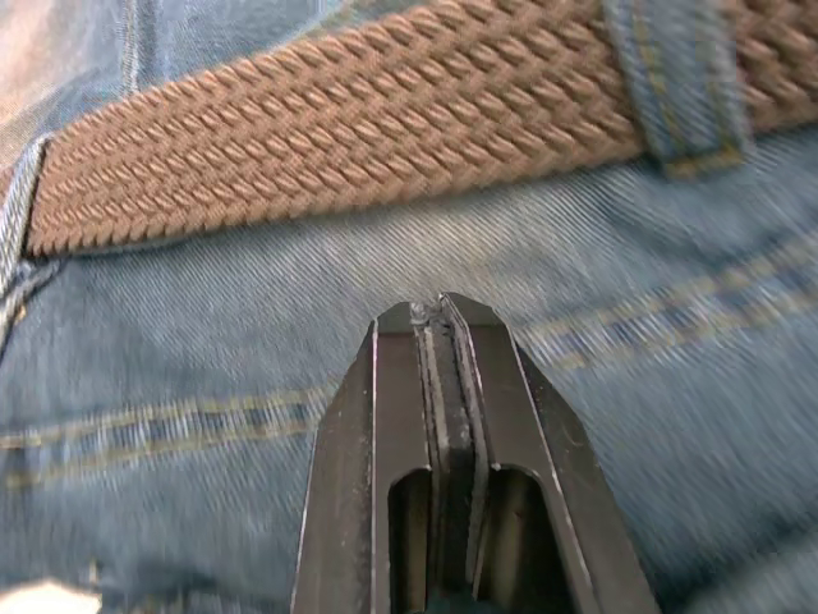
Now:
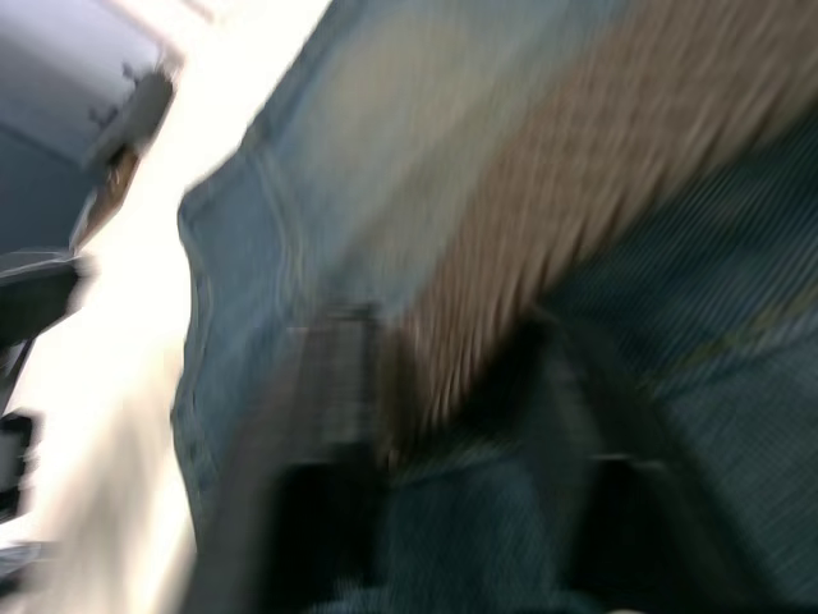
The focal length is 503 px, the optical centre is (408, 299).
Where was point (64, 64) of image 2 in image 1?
out of view
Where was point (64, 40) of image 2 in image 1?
out of view
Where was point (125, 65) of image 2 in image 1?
out of view
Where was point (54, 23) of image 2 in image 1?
out of view
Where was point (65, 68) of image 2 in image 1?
out of view
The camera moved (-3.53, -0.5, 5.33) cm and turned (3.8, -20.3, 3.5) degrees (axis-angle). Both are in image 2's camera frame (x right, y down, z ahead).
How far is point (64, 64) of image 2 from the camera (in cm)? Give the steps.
In image 1: out of view, so can't triangulate
Estimated depth ≈ 84.9 cm
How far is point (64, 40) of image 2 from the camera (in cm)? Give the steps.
In image 1: out of view, so can't triangulate
Estimated depth ≈ 82.2 cm
